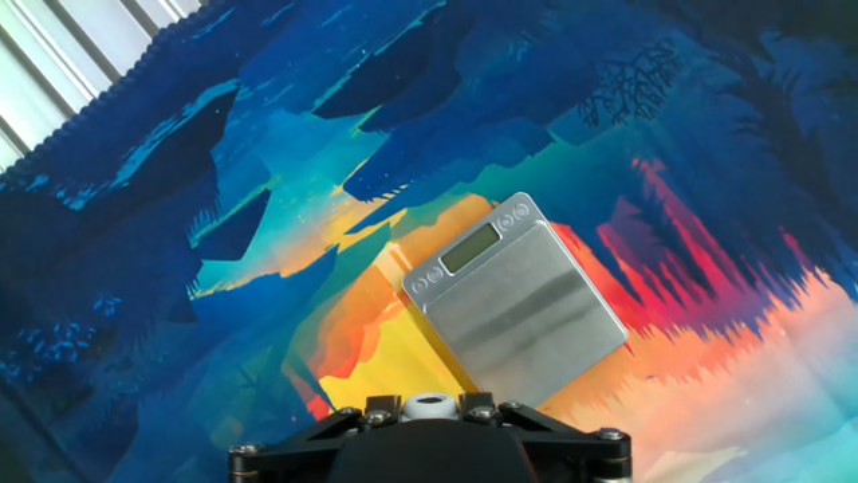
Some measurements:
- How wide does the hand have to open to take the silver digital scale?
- 10.8 centimeters
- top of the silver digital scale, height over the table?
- 1.6 centimeters
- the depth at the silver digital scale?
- 41.8 centimeters
